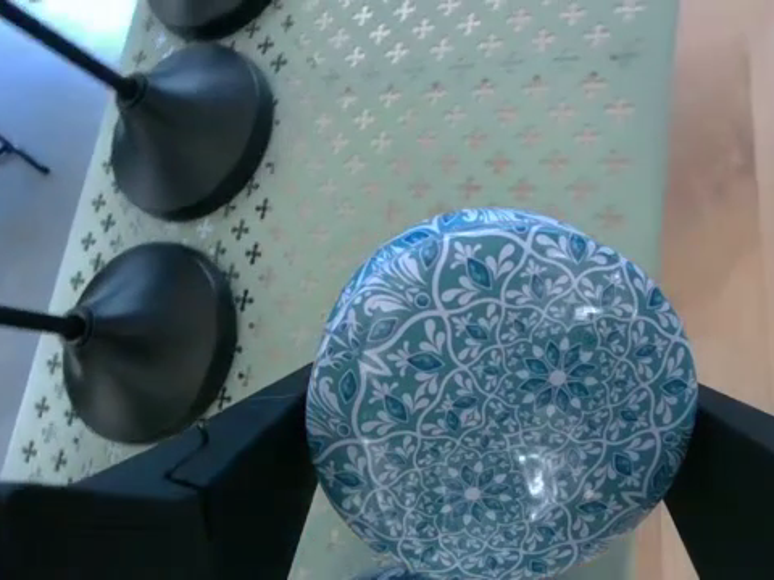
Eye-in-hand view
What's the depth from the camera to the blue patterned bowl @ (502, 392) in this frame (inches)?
3.1 in
